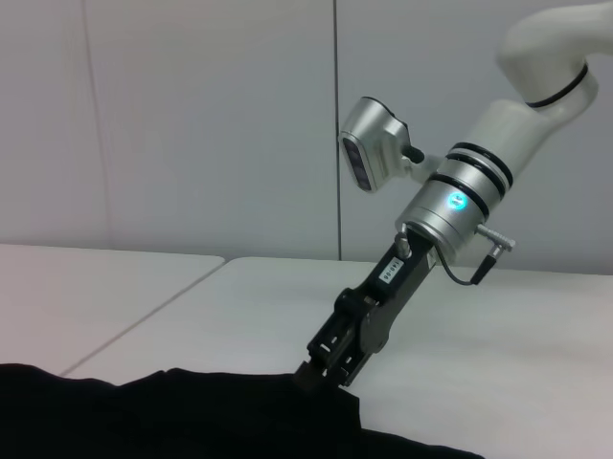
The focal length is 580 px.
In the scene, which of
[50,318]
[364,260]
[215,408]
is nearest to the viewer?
[215,408]

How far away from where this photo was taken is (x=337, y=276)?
0.763 metres

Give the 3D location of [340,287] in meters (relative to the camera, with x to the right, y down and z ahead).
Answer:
(0.050, 0.068, 0.724)

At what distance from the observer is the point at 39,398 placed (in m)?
0.475

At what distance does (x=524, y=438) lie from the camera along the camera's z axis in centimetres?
40.7

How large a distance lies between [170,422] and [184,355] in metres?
0.119

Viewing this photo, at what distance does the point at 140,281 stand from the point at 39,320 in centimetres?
14.6

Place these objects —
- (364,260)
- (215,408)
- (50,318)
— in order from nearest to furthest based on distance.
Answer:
(215,408)
(50,318)
(364,260)

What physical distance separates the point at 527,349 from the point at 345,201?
36.2 cm

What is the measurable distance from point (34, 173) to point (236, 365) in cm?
58.7

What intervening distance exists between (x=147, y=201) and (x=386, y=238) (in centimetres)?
37.2

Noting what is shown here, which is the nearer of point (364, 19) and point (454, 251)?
point (454, 251)

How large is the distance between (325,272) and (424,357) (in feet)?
0.901

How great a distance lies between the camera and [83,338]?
59.4 cm

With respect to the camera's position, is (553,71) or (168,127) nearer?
(553,71)

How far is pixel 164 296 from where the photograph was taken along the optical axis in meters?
0.704

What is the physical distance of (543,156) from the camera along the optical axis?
759 millimetres

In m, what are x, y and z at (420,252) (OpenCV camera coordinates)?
(0.093, 0.016, 0.448)

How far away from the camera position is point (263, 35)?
2.636ft

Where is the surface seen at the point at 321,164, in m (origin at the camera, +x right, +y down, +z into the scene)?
(0.030, -0.097, 0.829)

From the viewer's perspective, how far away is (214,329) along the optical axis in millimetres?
608

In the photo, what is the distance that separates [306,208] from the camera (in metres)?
0.850
